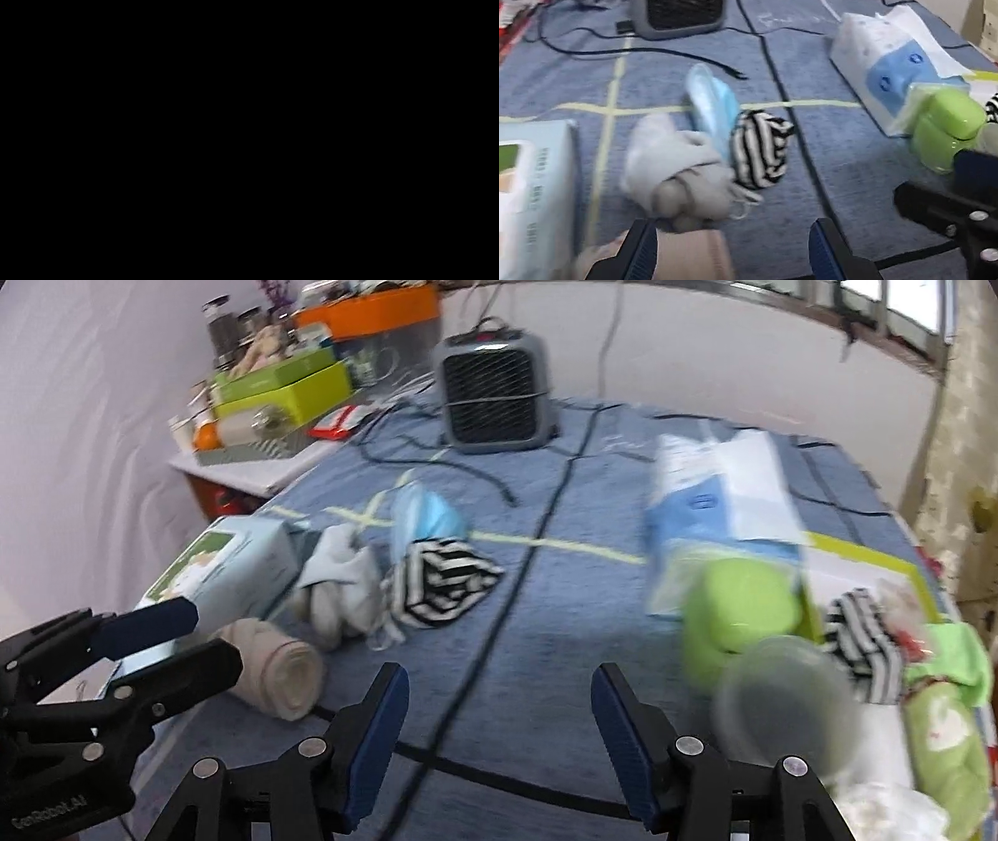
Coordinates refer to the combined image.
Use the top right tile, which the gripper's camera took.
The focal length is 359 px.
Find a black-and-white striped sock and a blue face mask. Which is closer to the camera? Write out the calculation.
Black-and-white striped sock: pixel (761, 145), depth ≈ 22.6 cm
Blue face mask: pixel (712, 99), depth ≈ 25.8 cm
Depths: 22.6 < 25.8
Closer to the camera: black-and-white striped sock
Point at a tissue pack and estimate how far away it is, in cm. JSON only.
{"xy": [889, 64], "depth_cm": 29.4}
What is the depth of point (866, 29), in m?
0.329
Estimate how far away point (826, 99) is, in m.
0.331
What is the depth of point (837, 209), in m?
0.236
